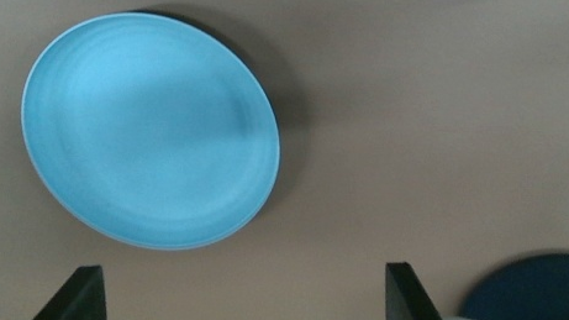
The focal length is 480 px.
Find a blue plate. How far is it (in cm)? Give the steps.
Position in the image: (149, 131)
Edges: (31, 71), (271, 191)
Size in the image = √((271 - 31)² + (191 - 71)²) = 268 px
True size ≈ 20.4 cm
Depth = focal length × true size / size in the image = 480 × 20.4 / 268 = 36.5 cm
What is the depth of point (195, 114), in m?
0.373
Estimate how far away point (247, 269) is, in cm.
42.9
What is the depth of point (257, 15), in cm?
34.1
